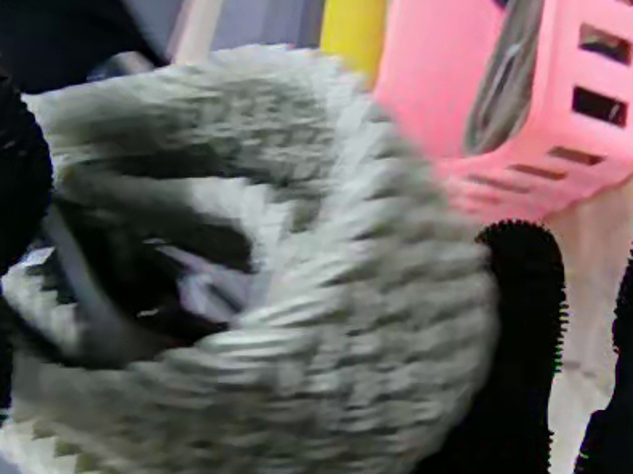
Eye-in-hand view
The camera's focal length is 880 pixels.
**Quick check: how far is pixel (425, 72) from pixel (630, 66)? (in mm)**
~120 millimeters.

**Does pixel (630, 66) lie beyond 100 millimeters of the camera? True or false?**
True.

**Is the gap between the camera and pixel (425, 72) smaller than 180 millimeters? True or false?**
False.

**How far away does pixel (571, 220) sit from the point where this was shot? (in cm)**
~35.6 centimeters.

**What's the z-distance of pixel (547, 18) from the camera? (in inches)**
~11.6 inches.

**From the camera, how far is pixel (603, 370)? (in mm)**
~307 millimeters.

